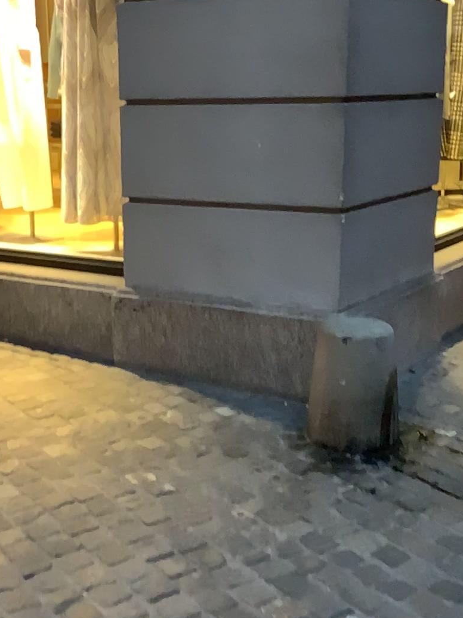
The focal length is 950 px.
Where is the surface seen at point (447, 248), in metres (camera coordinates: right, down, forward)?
(1.12, -0.32, 5.02)

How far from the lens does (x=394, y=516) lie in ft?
9.49

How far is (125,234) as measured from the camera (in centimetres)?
410

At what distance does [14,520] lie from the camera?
9.07 feet

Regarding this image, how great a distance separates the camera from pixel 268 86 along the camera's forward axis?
11.8 feet

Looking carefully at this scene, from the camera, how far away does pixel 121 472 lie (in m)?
3.12

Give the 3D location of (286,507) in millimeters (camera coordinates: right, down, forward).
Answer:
(168, 606, 2930)

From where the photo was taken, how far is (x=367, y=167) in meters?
3.84

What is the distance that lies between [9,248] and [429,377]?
6.99 ft

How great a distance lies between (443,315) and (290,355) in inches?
47.7

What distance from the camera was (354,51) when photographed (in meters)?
3.66

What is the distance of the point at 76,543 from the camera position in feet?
8.72

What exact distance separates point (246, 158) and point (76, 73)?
4.06ft

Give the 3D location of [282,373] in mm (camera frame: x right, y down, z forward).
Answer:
(199, 254, 3790)

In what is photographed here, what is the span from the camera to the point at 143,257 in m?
4.08
